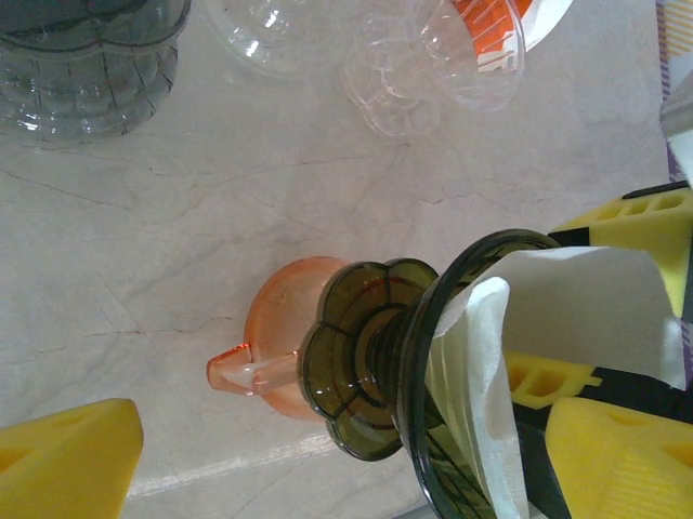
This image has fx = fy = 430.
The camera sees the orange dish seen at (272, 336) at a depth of 263 mm.
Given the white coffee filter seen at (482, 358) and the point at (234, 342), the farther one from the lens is the point at (234, 342).
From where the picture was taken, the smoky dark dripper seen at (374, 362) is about 187 mm away.
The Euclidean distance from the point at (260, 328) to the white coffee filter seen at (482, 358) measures 176 mm.
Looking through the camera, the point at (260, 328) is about 259 mm away.
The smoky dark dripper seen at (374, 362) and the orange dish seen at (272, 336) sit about 96 mm from each other.
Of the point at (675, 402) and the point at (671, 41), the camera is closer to the point at (675, 402).
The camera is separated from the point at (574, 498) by 84 mm.
